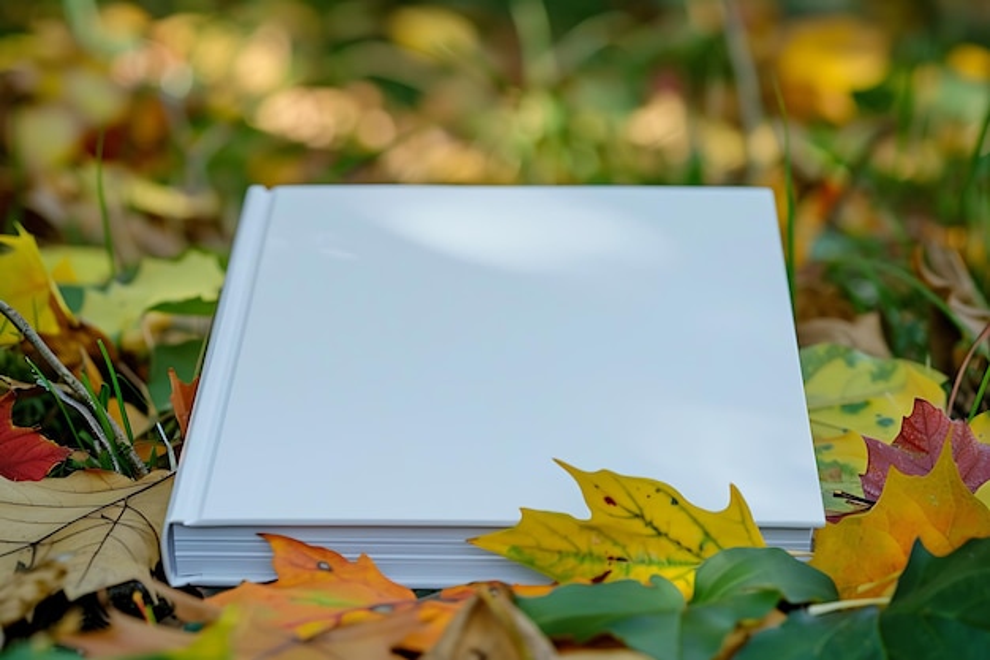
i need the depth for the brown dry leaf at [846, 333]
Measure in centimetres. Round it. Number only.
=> 76
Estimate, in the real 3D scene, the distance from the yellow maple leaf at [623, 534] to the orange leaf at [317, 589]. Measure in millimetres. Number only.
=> 98
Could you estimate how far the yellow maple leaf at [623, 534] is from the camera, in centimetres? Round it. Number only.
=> 57
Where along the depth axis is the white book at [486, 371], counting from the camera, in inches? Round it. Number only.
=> 25
